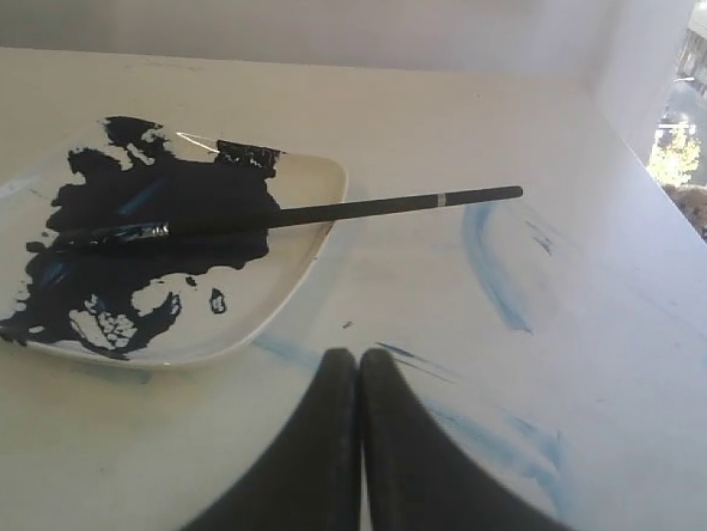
Operator: What's the camera depth reading for the large dark-blue paint blotch at (145, 203)? Answer in a sentence.
Robot: The large dark-blue paint blotch at (145, 203) has a depth from the camera of 44.1cm.
Operator: What's the camera depth reading for the brush at (324, 213)? Answer in a sentence.
Robot: The brush at (324, 213) has a depth from the camera of 40.4cm.
Operator: What's the camera depth reading for the white square plate at (314, 178)? Answer in a sentence.
Robot: The white square plate at (314, 178) has a depth from the camera of 46.6cm.
Operator: What's the camera depth reading for the spot at pixel (310, 160)? Answer in a sentence.
Robot: The spot at pixel (310, 160) has a depth from the camera of 47.2cm.
